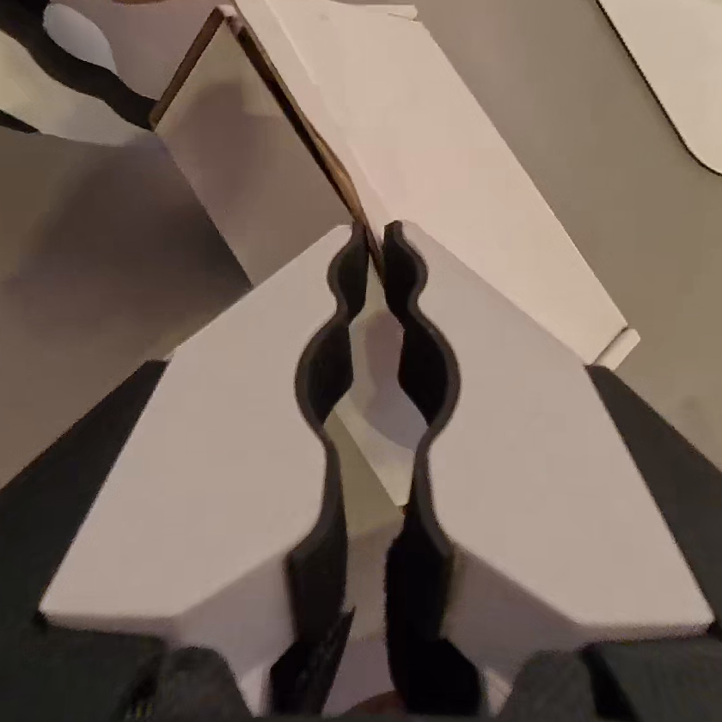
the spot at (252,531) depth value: 7.4 cm.
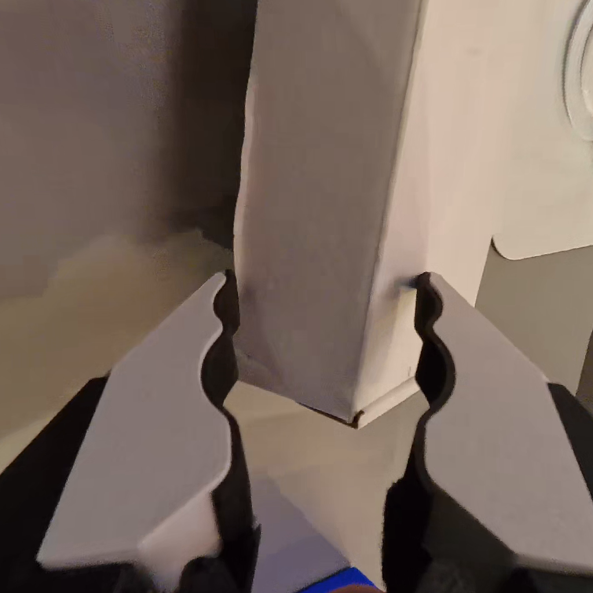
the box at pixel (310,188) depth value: 13.1 cm.
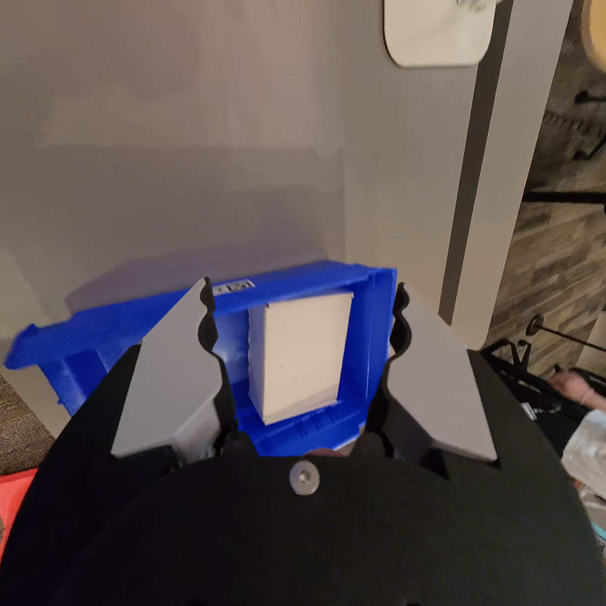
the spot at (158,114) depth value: 20.4 cm.
